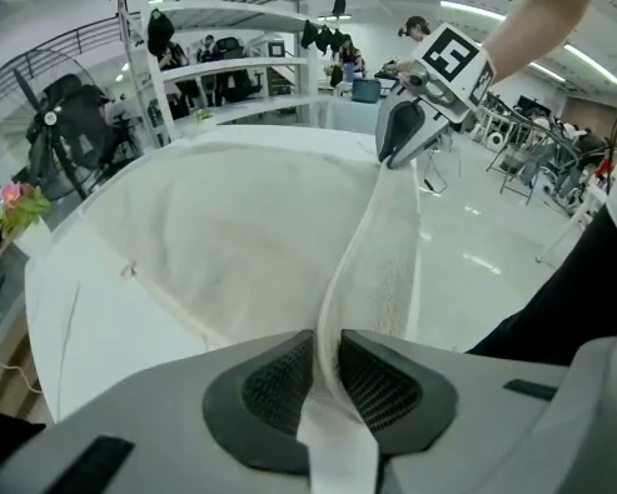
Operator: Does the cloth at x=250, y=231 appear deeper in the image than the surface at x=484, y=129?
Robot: no
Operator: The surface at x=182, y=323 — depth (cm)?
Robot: 13.8 centimetres
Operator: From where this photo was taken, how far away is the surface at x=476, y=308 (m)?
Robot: 0.826 metres
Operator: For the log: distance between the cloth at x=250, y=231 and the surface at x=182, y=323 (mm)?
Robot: 112 millimetres
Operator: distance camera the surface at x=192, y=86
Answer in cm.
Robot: 179.3 centimetres
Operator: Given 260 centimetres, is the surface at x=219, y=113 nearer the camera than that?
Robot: yes
